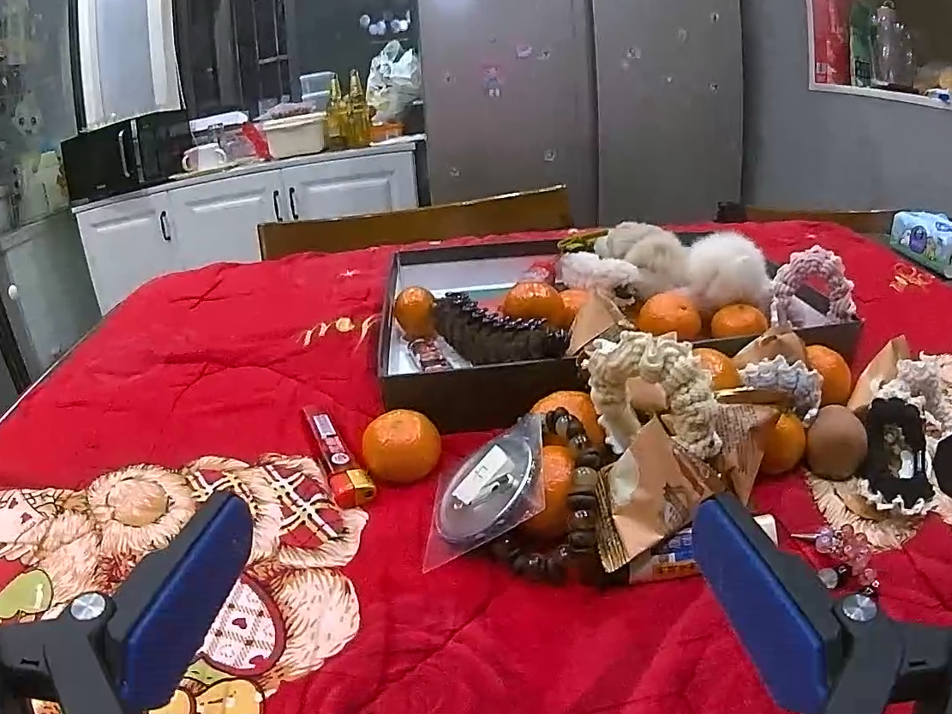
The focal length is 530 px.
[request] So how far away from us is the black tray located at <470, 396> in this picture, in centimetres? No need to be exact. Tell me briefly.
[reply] 27 cm, roughly.
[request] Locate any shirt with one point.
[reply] No shirt in view, so I can't say.
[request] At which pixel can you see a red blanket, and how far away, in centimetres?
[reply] <196, 370>, 35 cm
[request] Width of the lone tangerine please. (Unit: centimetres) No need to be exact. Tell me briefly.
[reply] Probably around 4 cm.
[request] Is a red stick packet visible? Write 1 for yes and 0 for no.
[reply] 1
